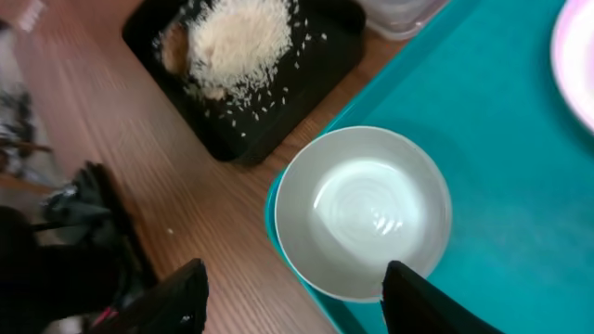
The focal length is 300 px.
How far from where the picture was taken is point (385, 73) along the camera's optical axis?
0.865ft

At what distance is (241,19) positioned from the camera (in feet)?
1.169

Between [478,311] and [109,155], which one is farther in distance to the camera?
[109,155]

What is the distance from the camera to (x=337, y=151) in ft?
0.785

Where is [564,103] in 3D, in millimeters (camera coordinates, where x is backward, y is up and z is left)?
(-222, 46, -201)

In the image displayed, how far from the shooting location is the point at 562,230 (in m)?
0.203

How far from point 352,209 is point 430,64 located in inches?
5.75

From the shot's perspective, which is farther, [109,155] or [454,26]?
[109,155]

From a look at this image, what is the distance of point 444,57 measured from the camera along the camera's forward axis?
0.263m

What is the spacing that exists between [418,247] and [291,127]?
0.495 ft

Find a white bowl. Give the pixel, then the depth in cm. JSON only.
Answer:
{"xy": [362, 213], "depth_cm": 25.1}

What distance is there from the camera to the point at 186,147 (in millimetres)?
346

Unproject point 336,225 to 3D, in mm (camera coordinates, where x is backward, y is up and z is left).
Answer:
(-257, -52, -36)

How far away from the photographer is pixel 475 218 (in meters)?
0.224

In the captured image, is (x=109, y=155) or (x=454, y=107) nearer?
(x=454, y=107)

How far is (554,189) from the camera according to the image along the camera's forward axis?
21.1 cm

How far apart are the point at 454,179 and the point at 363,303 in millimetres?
122

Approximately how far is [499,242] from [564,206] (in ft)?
0.160
